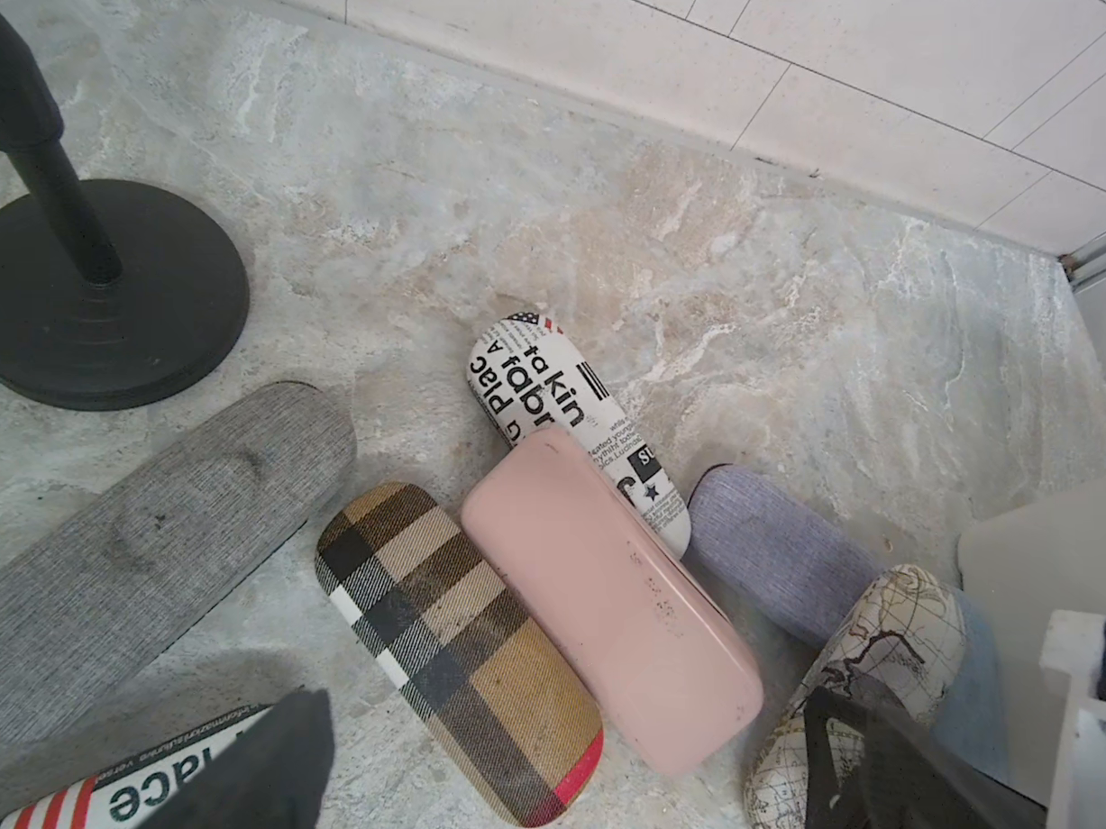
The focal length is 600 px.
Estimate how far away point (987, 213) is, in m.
0.611
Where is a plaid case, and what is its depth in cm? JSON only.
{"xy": [453, 643], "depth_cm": 26.2}
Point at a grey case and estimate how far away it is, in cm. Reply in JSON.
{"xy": [136, 558], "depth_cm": 23.1}
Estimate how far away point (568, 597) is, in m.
0.284
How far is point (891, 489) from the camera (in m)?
0.434
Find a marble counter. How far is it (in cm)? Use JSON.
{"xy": [791, 323], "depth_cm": 46.0}
